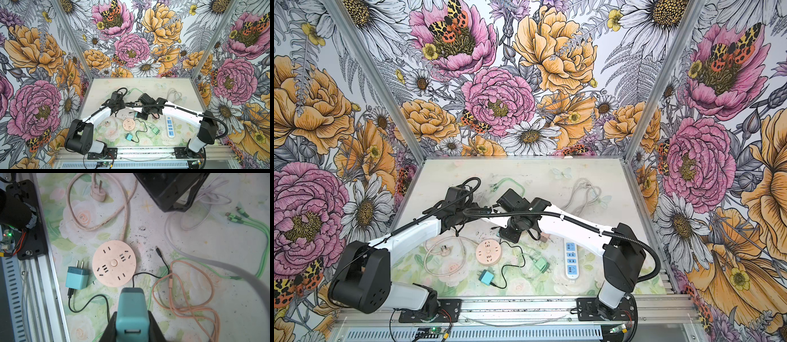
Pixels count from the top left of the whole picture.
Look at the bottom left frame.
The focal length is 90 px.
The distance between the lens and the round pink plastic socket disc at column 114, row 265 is 212 millimeters.
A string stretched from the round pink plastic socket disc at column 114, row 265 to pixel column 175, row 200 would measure 156 millimeters.
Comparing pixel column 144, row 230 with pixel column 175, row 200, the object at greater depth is pixel column 144, row 230.
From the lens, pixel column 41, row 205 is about 259 millimeters away.
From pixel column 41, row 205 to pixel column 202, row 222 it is 436 millimeters.
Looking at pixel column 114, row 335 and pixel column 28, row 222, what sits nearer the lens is pixel column 114, row 335.
